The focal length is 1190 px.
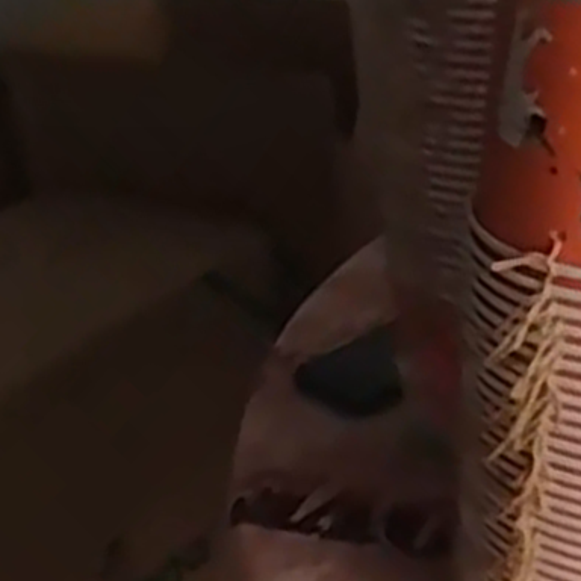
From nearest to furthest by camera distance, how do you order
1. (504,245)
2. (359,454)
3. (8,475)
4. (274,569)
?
(504,245)
(274,569)
(359,454)
(8,475)

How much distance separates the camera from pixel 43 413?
138.3cm

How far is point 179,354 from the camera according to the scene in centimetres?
149.3

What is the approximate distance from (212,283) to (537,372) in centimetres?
100.3

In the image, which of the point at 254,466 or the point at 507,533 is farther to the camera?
the point at 254,466

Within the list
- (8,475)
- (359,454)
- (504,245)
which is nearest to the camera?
(504,245)

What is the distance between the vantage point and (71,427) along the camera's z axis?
4.667 feet

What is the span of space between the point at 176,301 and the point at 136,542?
12.73 inches

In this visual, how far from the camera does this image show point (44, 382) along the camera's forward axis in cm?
137.2

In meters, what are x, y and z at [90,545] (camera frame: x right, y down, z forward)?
(-0.254, 0.323, 1.491)

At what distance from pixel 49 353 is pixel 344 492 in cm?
69.5

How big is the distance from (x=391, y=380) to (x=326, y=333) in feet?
0.426

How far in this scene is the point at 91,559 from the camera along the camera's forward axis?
149.6cm

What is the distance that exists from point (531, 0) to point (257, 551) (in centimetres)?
37.1

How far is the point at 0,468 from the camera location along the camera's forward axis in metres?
1.372

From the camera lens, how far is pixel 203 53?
1.873 m

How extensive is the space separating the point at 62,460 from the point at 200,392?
0.658ft

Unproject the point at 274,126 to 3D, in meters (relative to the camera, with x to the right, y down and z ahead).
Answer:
(-0.023, -0.234, 1.743)

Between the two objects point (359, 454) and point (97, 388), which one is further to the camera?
point (97, 388)

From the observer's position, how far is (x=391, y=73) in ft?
2.397

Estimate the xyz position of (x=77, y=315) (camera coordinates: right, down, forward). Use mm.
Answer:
(-248, 30, 1398)

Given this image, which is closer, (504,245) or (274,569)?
(504,245)

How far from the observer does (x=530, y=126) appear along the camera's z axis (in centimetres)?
49.6
